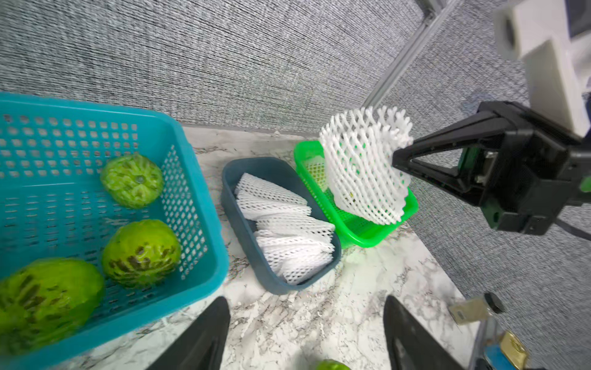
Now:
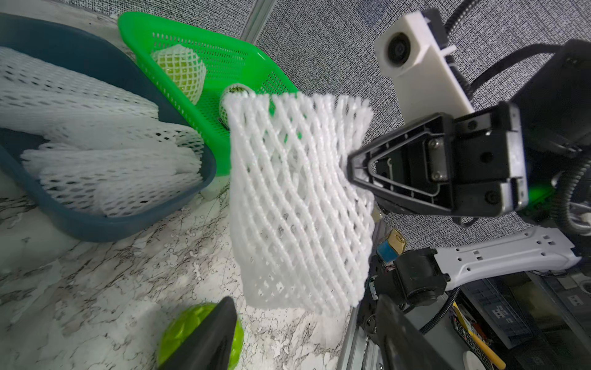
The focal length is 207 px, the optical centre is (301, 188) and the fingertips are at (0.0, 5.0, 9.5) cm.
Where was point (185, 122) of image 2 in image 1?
[324, 216]
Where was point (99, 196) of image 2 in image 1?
[284, 267]
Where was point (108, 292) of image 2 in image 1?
[277, 331]
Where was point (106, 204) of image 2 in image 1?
[287, 273]
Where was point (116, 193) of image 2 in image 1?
[291, 266]
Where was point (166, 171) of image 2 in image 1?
[315, 253]
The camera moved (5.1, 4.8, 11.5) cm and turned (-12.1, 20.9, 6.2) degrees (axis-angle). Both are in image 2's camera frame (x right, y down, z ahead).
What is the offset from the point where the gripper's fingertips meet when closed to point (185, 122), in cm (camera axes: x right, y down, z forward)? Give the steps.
Match in image 1: (324, 216)
Lens distortion: small
With the camera's turn undone = (324, 216) rotated by (12.1, -20.9, -6.2) degrees = (248, 173)
Shift in x = 248 - 185 = 63 px
Pixels from centre = 248 - 301 = -53 px
Depth = (focal length * move right - pixels from centre * move ahead) / shift = (207 * 5.1 - (-53) * 11.5) / 63 = (1055.7 - (-609.5)) / 63 = 1665.2 / 63 = 26.4 cm
Right of the camera ~ -14.9 cm
Down from the camera ~ -7.9 cm
Offset = (right, down, depth) - fingertips = (-14.9, -7.9, 26.4) - (0.0, 5.0, 9.5) = (-14.9, -12.9, 16.9) cm
Would closing now pinch that exact spot? no
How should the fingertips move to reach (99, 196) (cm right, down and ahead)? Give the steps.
Match in image 1: (284, 267)
Lens distortion: small
With the camera's turn undone = (284, 267) rotated by (12.1, -20.9, -6.2) degrees = (212, 230)
Shift in x = 212 - 99 = 113 px
Pixels from centre = 212 - 301 = -89 px
Depth = (focal length * move right - pixels from centre * move ahead) / shift = (207 * 5.1 - (-89) * 11.5) / 113 = (1055.7 - (-1023.5)) / 113 = 2079.2 / 113 = 18.4 cm
Right of the camera = (x - centre x) * depth / focal length = (99 - 301) * 18.4 / 207 = -18.0 cm
Down from the camera = (y - centre y) * depth / focal length = (196 - 188) * 18.4 / 207 = 0.7 cm
Offset = (right, down, depth) - fingertips = (-18.0, 0.7, 18.4) - (0.0, 5.0, 9.5) = (-18.0, -4.3, 8.9) cm
Would closing now pinch that exact spot? no
